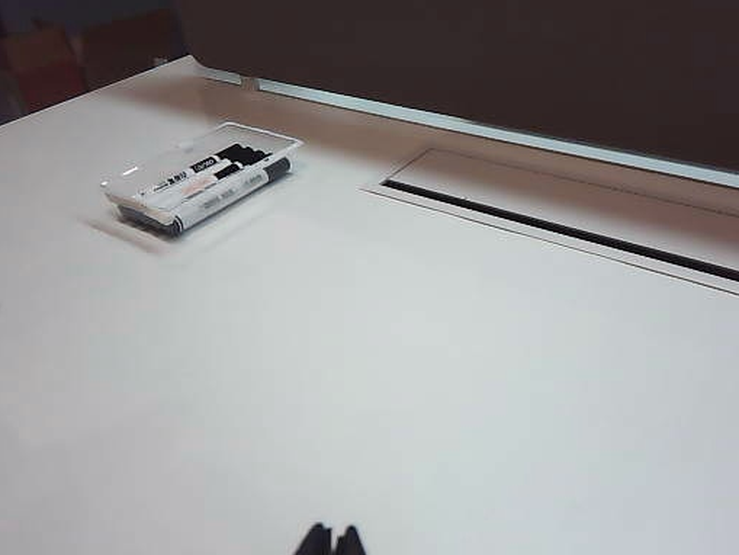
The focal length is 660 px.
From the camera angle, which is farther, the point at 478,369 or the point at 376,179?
the point at 376,179

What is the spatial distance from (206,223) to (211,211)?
11 mm

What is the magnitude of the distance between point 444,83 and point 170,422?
1.459 ft

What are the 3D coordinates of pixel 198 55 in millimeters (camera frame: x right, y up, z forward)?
(-226, 293, 899)

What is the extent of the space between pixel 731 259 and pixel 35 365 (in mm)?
497

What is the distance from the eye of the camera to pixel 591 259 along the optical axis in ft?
1.631

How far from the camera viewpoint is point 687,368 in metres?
0.393

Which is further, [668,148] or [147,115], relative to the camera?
[147,115]

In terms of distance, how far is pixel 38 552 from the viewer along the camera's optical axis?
0.331m

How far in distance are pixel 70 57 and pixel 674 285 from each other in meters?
2.576

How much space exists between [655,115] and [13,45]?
2.487 metres

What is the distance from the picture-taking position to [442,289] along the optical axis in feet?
1.583

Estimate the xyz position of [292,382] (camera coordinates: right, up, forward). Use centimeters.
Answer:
(-4.8, -6.6, 41.5)

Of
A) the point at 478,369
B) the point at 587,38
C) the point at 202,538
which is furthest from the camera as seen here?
the point at 587,38

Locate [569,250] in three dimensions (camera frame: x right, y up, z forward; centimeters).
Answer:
(15.6, 2.1, 50.9)

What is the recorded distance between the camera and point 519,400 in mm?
384

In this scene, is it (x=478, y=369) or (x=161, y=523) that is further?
(x=478, y=369)

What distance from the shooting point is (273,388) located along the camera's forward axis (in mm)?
412

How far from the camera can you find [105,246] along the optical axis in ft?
1.891

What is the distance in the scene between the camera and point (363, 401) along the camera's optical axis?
15.56 inches

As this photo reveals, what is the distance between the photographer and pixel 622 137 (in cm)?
59.3

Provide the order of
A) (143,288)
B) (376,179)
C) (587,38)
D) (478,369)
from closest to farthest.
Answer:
(478,369), (143,288), (587,38), (376,179)

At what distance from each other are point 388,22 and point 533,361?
1.369ft
